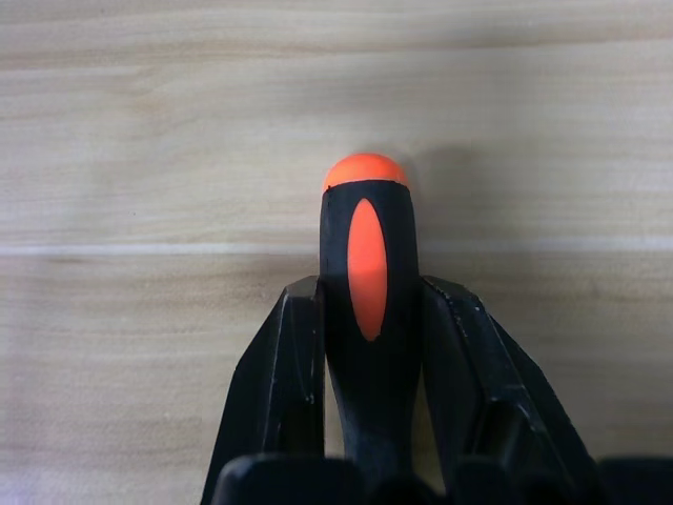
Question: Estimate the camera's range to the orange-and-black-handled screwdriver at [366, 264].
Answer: approx. 3.7 inches

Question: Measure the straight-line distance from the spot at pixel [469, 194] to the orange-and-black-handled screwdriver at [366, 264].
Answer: approx. 1.8 inches

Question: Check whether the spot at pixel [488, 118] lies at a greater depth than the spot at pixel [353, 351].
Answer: yes

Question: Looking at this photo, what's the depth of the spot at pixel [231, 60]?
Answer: approx. 5.4 inches

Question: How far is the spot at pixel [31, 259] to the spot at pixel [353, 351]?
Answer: approx. 4.1 inches

